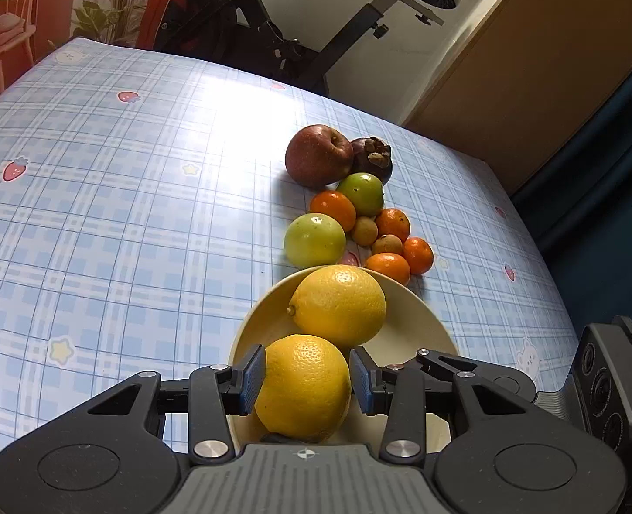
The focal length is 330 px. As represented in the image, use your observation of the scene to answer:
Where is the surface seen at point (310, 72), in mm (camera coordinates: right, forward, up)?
(-14, 948, 607)

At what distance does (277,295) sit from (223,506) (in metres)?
0.169

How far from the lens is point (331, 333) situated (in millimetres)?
191

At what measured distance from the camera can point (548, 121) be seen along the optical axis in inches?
21.62

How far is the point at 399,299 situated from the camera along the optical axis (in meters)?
0.264

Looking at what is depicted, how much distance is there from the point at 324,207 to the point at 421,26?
114.8cm

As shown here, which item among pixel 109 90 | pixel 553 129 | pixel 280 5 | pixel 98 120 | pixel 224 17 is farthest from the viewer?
pixel 280 5

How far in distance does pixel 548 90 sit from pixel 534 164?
0.622 ft

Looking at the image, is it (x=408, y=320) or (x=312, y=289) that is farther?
(x=408, y=320)

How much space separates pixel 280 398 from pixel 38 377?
0.149m

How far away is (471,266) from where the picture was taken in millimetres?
377

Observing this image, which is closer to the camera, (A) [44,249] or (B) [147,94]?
(A) [44,249]

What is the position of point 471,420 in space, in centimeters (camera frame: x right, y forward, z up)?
(3.8, 6.5, -3.9)

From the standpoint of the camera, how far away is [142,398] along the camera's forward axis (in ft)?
0.238

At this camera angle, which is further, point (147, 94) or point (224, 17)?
point (224, 17)

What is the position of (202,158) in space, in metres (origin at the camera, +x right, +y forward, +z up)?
(-0.107, 0.286, 0.095)

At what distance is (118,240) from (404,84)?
1.277 meters

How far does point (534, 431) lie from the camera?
0.055 m

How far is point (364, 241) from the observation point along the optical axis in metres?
0.299

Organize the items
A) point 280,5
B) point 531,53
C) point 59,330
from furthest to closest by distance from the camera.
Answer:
point 280,5, point 531,53, point 59,330

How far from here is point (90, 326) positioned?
0.165 metres

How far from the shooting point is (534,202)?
0.667 metres

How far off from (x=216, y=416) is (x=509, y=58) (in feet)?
2.483
